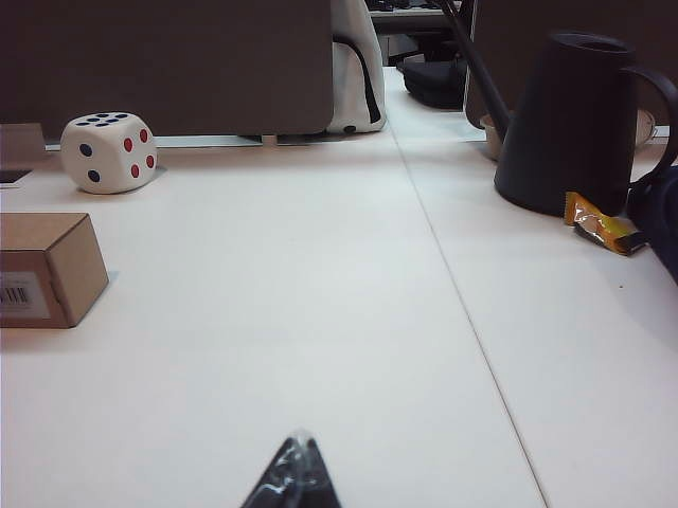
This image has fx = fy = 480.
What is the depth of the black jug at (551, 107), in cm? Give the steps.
Real size ≈ 18.4 cm
Edges: (529, 208), (569, 33)
Size in pixels = sqrt((569 - 529)^2 + (208 - 33)^2) = 180 px
Distance from the camera = focal length * real size / size in pixels = 480 * 18.4 / 180 = 49.1 cm
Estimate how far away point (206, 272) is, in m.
0.433
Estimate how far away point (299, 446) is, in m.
0.270
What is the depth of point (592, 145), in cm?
48.8
